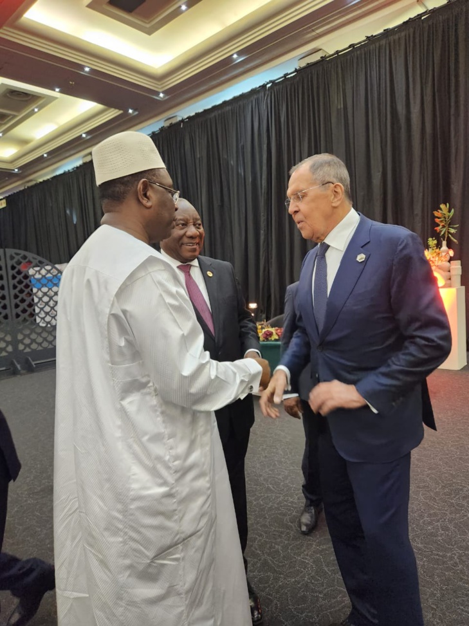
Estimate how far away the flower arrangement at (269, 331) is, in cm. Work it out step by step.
Edge pixels: (257, 331), (282, 331)
True span ~ 23.2 cm
Span in pixels = 282 - 257 = 25 px
Focal length ~ 450 px
Depth = focal length * true span / span in pixels = 450 * 23.2 / 25 = 417.6 cm
